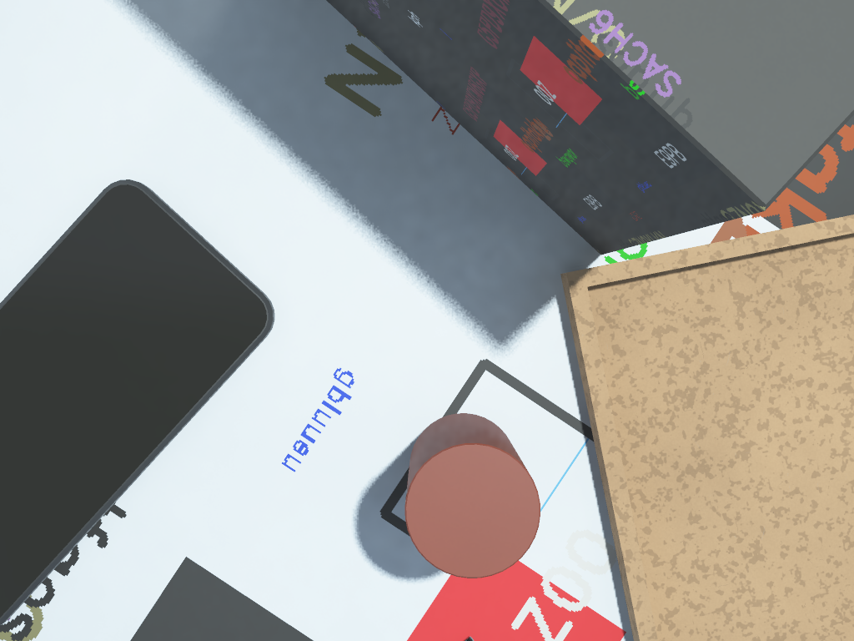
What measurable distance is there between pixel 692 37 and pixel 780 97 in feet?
0.06

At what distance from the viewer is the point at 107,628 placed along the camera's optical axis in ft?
1.38

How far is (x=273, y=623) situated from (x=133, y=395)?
9.6cm

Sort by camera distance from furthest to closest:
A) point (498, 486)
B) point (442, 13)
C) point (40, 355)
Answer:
point (40, 355) > point (498, 486) > point (442, 13)

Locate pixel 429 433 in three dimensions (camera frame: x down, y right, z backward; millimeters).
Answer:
(38, 1, -392)

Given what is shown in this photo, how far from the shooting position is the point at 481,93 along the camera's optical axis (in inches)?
13.24

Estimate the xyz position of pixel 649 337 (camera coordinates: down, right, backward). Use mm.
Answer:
(6, 79, -417)

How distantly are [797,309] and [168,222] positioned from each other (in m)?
0.23

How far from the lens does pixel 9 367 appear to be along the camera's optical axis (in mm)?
412

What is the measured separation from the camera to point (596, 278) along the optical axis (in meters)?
0.40

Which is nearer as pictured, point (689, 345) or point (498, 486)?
point (498, 486)

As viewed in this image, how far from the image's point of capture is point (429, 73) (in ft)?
1.24

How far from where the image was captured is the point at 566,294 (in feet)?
1.35

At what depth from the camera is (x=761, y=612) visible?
1.372 feet

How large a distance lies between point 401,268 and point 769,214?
5.26 inches

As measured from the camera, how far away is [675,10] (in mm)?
214

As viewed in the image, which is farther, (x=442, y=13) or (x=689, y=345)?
(x=689, y=345)

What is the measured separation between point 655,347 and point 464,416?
0.07m

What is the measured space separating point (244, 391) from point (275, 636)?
89 mm

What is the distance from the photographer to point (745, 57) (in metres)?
0.21

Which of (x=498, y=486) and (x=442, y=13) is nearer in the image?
(x=442, y=13)

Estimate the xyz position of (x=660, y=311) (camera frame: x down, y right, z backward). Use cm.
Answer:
(-0.3, 8.4, -41.7)

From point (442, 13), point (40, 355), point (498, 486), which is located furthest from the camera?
point (40, 355)
